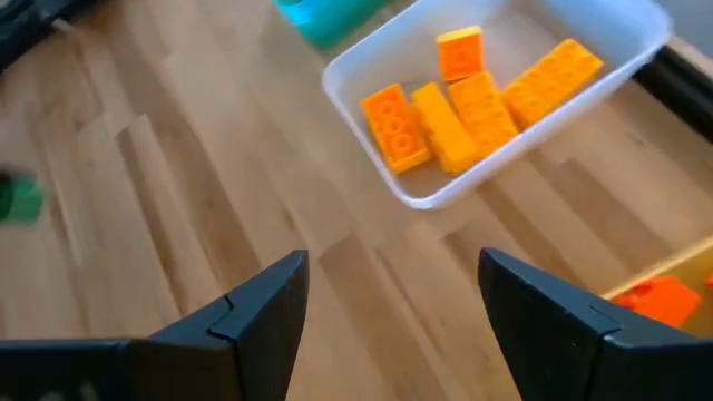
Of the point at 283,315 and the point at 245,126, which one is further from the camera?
the point at 245,126

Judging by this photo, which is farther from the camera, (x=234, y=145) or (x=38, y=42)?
(x=38, y=42)

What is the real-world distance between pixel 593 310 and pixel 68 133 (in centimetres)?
53.0

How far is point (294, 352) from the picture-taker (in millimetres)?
92

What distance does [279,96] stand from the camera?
35.0cm

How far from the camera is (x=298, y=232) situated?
1.006ft

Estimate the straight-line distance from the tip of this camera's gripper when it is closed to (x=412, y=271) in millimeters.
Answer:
170

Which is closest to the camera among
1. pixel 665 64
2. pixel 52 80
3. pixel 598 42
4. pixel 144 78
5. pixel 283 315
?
pixel 283 315

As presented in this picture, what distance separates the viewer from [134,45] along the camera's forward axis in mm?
426

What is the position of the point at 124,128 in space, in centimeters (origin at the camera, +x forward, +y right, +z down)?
(39.3, -26.3, -8.0)

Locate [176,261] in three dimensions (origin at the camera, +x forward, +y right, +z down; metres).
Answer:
(0.331, -0.172, 0.055)

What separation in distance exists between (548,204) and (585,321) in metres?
0.220

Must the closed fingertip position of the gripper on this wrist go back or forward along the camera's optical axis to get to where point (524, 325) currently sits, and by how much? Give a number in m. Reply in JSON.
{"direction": "back", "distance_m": 0.028}

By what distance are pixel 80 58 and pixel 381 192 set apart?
43.1 centimetres

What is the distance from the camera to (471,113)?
10.60 inches

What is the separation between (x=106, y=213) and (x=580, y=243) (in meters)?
0.433

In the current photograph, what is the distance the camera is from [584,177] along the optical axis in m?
0.259

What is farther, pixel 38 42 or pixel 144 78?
pixel 38 42

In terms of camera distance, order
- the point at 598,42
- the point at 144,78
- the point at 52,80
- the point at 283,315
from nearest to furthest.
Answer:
the point at 283,315 < the point at 598,42 < the point at 144,78 < the point at 52,80

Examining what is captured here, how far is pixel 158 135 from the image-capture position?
378 mm

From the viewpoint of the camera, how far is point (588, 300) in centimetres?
7.2

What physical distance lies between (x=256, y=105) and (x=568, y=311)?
1.118 feet

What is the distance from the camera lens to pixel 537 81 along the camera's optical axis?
26.2cm

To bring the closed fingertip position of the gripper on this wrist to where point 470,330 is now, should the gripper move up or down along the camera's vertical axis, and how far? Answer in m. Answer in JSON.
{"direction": "down", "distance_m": 0.072}

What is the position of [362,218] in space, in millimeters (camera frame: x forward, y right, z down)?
(295, -1, 14)

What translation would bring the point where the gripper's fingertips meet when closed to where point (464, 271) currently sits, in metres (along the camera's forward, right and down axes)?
(0.155, 0.063, 0.032)

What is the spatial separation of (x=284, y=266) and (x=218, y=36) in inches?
15.18
